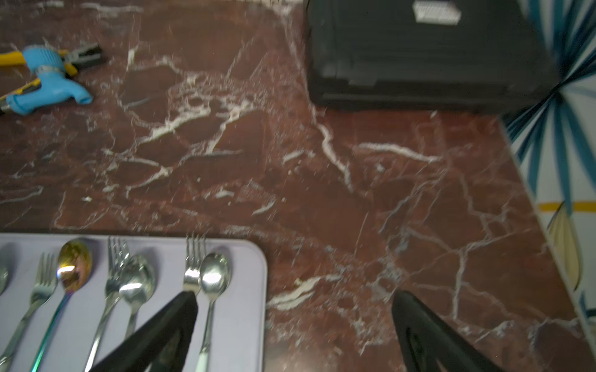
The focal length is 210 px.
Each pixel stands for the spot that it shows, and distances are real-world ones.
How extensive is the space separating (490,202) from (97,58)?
0.66 meters

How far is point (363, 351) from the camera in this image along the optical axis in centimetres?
23.9

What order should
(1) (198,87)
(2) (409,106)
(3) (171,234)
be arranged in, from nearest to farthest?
(3) (171,234) → (2) (409,106) → (1) (198,87)

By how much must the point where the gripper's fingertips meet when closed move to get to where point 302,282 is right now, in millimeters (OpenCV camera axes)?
(11, 65, 165)

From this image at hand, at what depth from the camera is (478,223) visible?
0.30 meters

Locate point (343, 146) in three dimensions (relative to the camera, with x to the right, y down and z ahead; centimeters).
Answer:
(8.0, -5.3, 32.9)

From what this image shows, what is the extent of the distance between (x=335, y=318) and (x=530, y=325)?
242 mm

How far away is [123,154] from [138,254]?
0.14 meters

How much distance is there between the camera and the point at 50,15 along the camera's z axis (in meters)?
0.40

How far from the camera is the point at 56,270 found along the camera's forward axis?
245 mm

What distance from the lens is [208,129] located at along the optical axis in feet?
1.07

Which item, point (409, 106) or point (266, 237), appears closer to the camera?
point (266, 237)

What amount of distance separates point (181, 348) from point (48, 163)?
379 mm

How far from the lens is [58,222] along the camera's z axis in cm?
27.0

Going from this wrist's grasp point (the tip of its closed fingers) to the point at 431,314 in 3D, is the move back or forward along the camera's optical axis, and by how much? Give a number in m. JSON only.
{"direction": "back", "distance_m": 0.020}

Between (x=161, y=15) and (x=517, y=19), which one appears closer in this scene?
(x=517, y=19)

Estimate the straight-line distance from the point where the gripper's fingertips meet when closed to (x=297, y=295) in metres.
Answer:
0.18

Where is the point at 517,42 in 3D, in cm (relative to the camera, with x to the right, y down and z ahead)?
(33.8, -19.8, 31.4)

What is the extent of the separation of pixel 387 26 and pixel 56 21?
0.59 metres

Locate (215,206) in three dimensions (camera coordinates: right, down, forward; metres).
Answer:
(-0.107, 0.031, 0.287)

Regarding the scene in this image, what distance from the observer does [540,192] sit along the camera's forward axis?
0.36 metres

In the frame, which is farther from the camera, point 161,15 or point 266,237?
point 161,15

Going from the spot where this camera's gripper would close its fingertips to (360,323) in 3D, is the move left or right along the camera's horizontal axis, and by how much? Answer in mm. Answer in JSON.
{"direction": "right", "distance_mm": 79}

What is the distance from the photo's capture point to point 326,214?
291 millimetres

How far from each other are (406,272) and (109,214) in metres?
0.40

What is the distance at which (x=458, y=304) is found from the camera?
0.26 m

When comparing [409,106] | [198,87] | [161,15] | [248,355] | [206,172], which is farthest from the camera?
[161,15]
